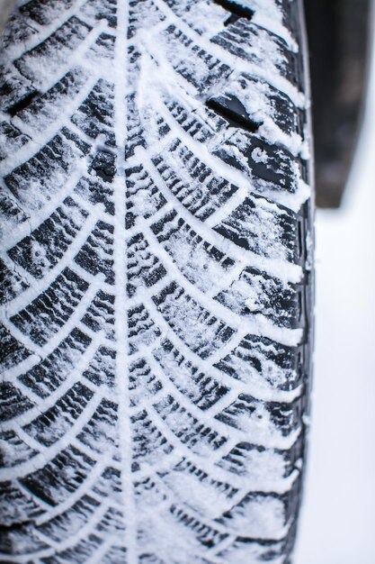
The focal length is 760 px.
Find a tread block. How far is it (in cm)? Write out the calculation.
Position in the image: (264, 363)
Endpoints: (223, 358), (303, 369)
Size in the image = sqrt((303 - 223)^2 + (369 - 358)^2) = 81 px
Real size ≈ 4.6 cm
Distance from the camera = focal length * real size / size in the image = 760 * 4.6 / 81 = 43.2 cm
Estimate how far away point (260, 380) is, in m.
0.435
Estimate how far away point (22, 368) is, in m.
0.432
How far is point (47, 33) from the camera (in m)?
0.423
